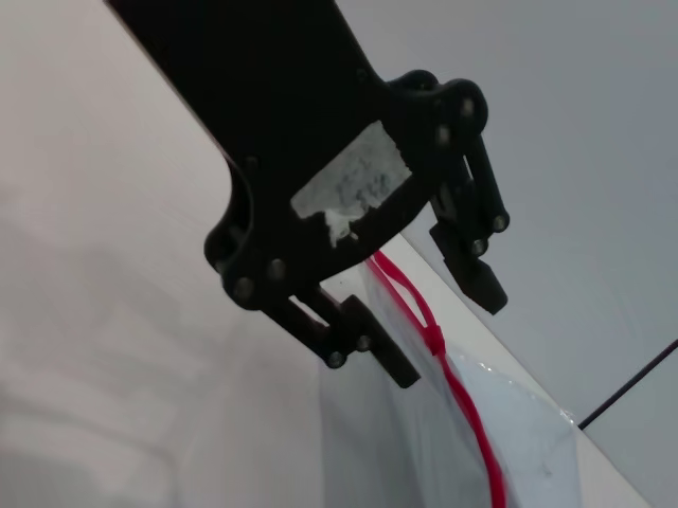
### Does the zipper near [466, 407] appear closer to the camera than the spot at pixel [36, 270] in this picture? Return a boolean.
false

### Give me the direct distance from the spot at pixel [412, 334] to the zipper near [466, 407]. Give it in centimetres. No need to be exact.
6

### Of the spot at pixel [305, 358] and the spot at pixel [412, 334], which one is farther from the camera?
spot at pixel [412, 334]

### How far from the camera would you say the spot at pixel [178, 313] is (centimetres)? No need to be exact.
37

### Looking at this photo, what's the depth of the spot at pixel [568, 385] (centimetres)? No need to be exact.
46

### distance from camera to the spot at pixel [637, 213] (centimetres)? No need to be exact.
41

